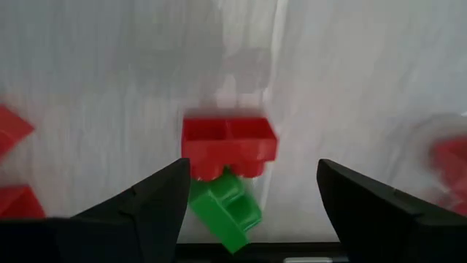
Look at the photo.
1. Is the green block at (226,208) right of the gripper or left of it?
Left.
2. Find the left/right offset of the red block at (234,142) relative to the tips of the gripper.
Just about 0.9 cm left.
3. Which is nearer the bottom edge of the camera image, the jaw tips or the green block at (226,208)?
The green block at (226,208) is closer to the bottom edge than the jaw tips.
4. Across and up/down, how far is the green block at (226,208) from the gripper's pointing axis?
It's 1.6 cm left and 6.9 cm down.
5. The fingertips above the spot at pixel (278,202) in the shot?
Yes.
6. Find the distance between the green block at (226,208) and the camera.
About 18.9 cm.
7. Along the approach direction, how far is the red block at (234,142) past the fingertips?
4.9 cm more.
